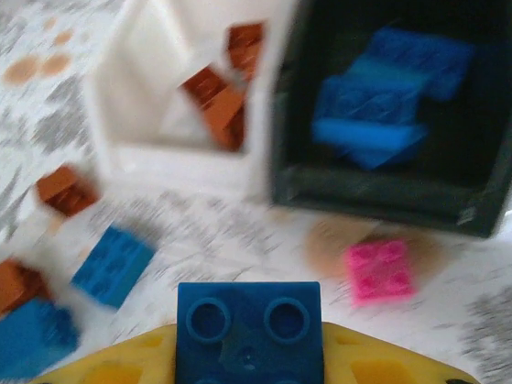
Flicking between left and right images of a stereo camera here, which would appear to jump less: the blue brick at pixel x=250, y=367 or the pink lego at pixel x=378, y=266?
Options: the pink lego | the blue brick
the pink lego
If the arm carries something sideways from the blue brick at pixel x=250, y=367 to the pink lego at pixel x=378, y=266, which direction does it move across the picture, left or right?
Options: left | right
right
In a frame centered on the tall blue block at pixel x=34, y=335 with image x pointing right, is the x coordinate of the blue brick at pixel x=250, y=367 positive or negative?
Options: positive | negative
positive
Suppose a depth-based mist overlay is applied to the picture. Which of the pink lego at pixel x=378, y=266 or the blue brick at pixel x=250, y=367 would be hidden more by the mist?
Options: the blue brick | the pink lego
the pink lego
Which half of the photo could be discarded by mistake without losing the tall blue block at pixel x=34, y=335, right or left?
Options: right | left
right
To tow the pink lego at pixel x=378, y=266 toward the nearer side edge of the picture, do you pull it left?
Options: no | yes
no
